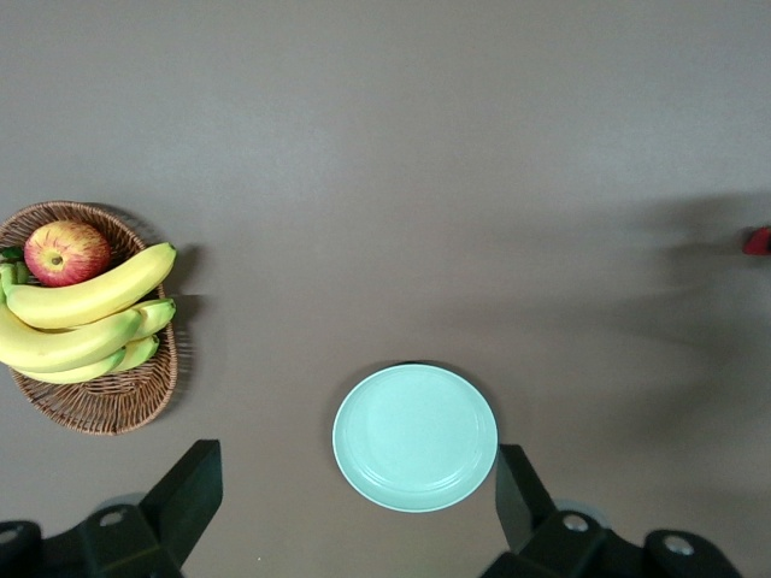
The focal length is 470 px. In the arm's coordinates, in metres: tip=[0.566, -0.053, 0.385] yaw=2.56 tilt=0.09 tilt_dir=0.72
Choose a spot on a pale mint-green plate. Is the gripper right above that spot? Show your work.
Pale mint-green plate: at (413, 432)
Going straight down, the gripper lands at: (388, 288)
Error right in the picture ~ 0.028 m
Error up in the picture ~ -0.184 m
Picture right, in the arm's axes = (cos(yaw), sin(yaw)) = (cos(2.56), sin(2.56)) = (-0.836, 0.549)
Picture up, in the arm's axes = (-sin(yaw), cos(yaw)) = (-0.549, -0.836)
Move = error right * picture right + error up * picture up = 0.028 * (-0.836, 0.549) + (-0.184) * (-0.549, -0.836) = (0.078, 0.169) m
New position = tip + move = (0.566, -0.053) + (0.078, 0.169) = (0.644, 0.116) m
Length of the move = sqrt(0.078**2 + 0.169**2) = 0.186 m
Lined up (within 0.02 m)? 0.186 >= 0.02, so no
